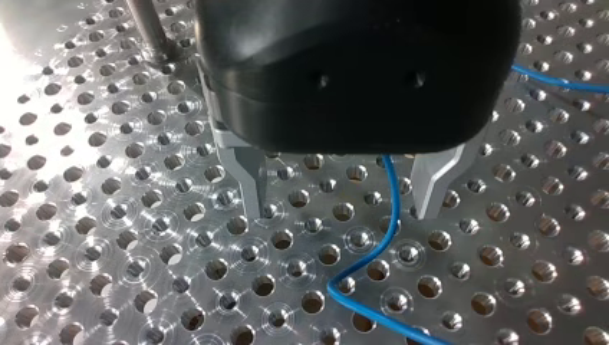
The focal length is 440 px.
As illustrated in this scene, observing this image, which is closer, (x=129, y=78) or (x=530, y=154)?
(x=530, y=154)

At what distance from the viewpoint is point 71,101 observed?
219 millimetres

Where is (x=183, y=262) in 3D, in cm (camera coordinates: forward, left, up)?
(17.5, 5.1, -3.1)

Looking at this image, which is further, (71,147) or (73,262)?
(71,147)

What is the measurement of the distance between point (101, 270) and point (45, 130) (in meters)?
0.083

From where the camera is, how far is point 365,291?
0.168 m

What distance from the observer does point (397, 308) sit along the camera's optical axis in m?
0.166

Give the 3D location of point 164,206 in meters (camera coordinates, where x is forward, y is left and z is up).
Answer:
(0.188, 0.062, -0.009)

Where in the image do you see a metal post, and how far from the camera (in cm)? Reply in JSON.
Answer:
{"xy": [148, 28], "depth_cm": 21.5}

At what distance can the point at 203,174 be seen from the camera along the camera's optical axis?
196 millimetres

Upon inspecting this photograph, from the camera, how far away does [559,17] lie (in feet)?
0.782

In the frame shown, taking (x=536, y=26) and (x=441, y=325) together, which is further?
(x=536, y=26)

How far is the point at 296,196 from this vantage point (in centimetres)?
19.1

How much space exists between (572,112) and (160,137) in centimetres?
19.5

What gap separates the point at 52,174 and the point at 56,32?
97 mm

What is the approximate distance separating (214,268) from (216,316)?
2.1 centimetres

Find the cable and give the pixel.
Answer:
[391,232]

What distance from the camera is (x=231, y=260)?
17.5cm

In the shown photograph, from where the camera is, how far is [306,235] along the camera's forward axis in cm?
18.0
